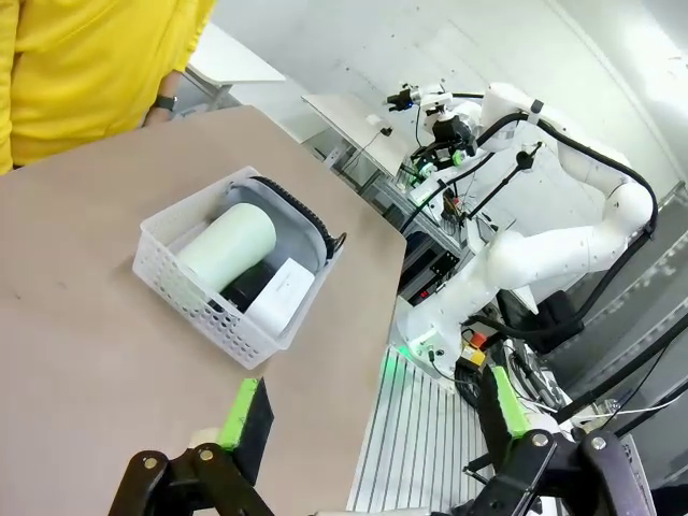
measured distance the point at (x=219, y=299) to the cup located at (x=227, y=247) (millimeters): 90
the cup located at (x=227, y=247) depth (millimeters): 464
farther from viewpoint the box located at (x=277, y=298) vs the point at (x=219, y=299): box located at (x=277, y=298)
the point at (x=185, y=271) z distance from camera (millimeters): 392
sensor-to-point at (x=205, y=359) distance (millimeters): 422
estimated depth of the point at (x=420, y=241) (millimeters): 2198
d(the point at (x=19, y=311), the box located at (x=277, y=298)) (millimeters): 301
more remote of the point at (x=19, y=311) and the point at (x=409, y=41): point at (x=409, y=41)
